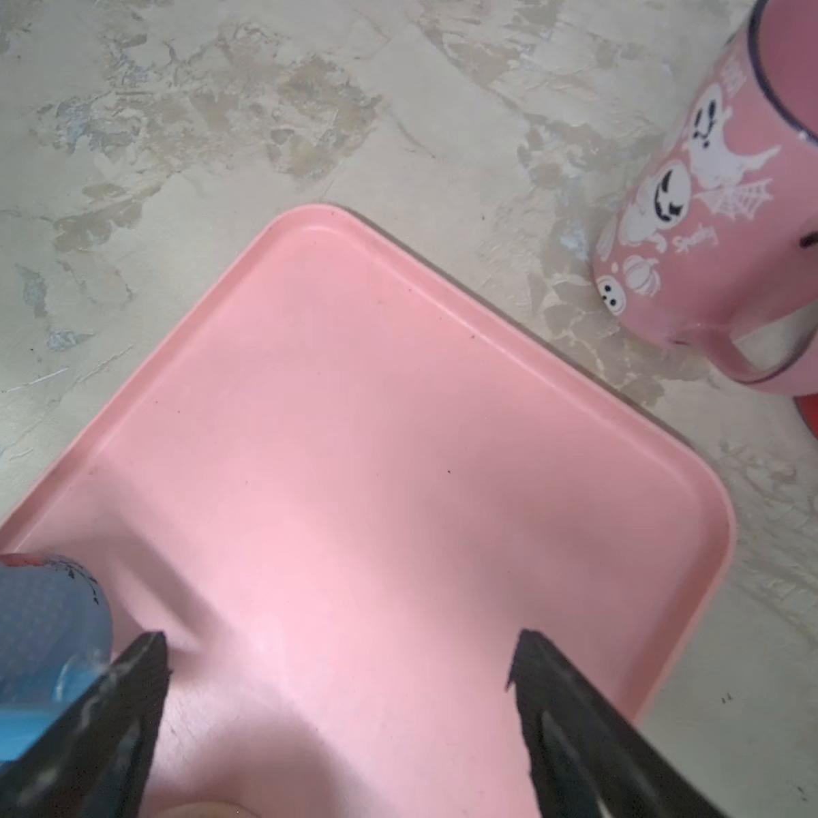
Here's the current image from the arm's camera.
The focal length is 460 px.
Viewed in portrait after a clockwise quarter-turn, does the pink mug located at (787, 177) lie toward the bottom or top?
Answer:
Bottom.
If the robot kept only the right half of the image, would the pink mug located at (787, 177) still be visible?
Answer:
Yes.
